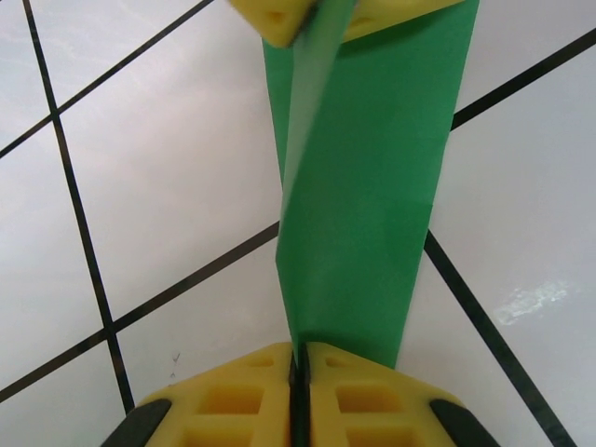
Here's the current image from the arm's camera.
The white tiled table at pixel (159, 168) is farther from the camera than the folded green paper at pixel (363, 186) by 1.1 inches.
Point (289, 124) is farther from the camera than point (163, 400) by 1.9 inches.
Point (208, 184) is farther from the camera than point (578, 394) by 1.7 inches.
